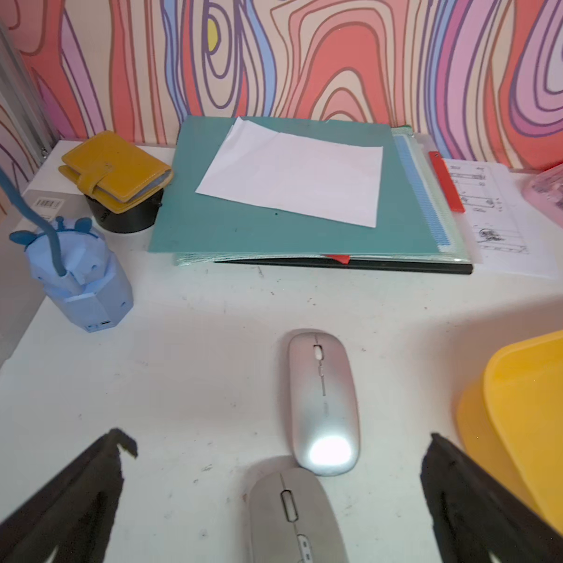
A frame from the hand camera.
closer to TCP (the silver mouse near 323,400/the grey mouse near 289,516)	the grey mouse
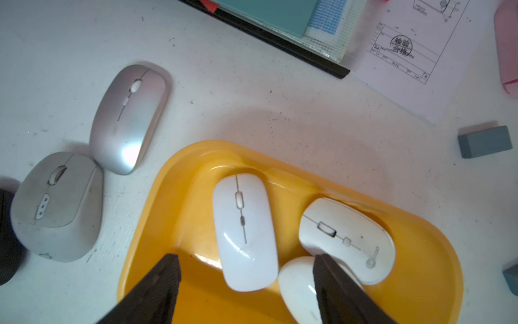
closer to TCP (the box near 173,196/the slim mouse near 243,232)	the slim mouse
